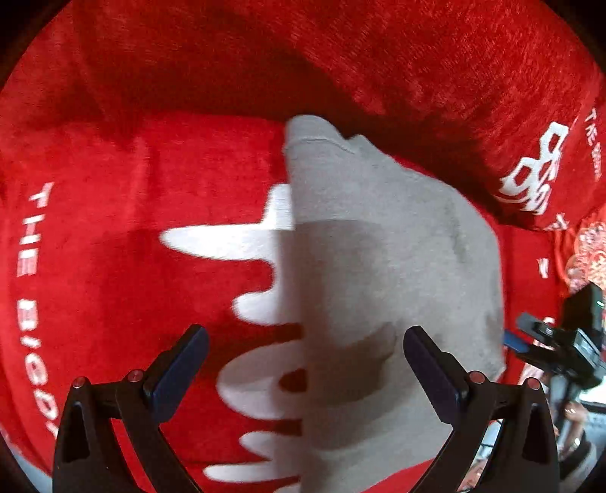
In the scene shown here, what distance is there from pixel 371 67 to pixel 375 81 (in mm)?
11

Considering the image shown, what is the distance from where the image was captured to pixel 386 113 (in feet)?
0.438

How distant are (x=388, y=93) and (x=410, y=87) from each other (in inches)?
0.63

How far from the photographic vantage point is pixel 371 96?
12.0cm

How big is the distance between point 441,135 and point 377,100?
0.066 meters

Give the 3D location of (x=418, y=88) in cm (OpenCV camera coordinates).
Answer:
(7.3, -10.8, 10.8)

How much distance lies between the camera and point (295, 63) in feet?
0.316

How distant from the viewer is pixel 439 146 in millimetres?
159

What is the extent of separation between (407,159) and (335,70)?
0.370 feet

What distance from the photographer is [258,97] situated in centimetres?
12.3

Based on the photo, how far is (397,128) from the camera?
0.485ft

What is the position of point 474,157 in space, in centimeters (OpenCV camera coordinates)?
(16.0, -9.4, 16.2)

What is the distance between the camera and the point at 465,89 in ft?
0.326

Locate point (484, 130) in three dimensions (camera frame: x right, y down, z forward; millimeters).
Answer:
(148, -105, 128)

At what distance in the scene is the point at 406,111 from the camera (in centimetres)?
12.8

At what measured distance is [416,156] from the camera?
17.8 centimetres
